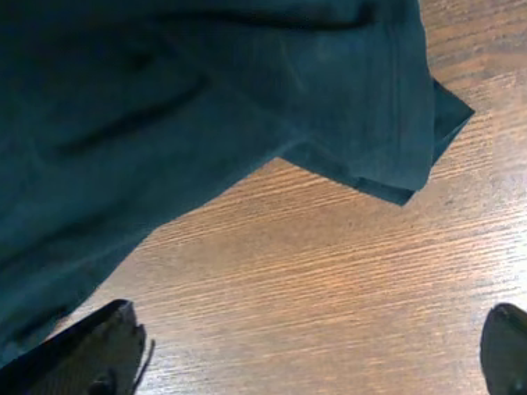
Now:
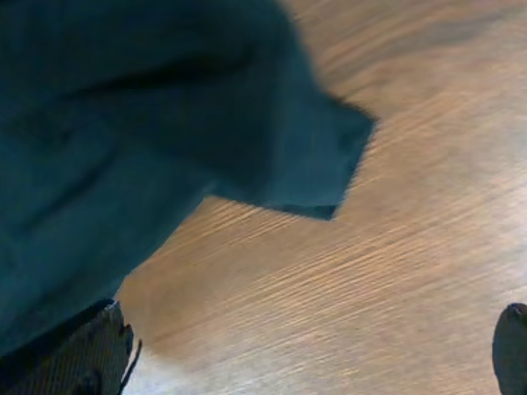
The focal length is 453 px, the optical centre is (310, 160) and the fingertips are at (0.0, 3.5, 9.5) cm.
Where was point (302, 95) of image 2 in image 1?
[413, 68]
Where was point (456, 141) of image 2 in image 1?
out of view
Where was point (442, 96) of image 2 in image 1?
out of view
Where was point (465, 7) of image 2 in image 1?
out of view
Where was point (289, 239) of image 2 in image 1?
[351, 216]
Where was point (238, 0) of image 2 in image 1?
out of view
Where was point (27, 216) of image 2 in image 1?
[67, 138]
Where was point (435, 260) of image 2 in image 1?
[495, 264]
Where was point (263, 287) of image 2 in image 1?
[307, 260]
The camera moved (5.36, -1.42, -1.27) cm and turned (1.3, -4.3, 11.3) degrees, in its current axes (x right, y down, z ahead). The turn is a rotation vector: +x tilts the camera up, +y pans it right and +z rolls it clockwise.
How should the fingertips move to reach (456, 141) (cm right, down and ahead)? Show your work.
In image 1: out of view, so can't triangulate
Depth by eye ≈ 21.5 cm
Right of the camera = (x - centre x) × depth / focal length = (456 - 310) × 21.5 / 453 = 6.9 cm
Down from the camera = (y - centre y) × depth / focal length = (141 - 160) × 21.5 / 453 = -0.9 cm
From the fingertips = (right, down, depth) - fingertips = (6.9, -0.9, 21.5) - (0.0, 3.5, 9.5) = (6.9, -4.4, 12.0) cm
Between the fingers? no
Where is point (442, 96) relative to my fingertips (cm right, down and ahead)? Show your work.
In image 1: out of view, so can't triangulate
Depth by eye ≈ 21.2 cm
Right of the camera = (x - centre x) × depth / focal length = (442 - 310) × 21.2 / 453 = 6.2 cm
Down from the camera = (y - centre y) × depth / focal length = (96 - 160) × 21.2 / 453 = -3.0 cm
From the fingertips = (right, down, depth) - fingertips = (6.2, -3.0, 21.2) - (0.0, 3.5, 9.5) = (6.2, -6.5, 11.7) cm
Between the fingers? no
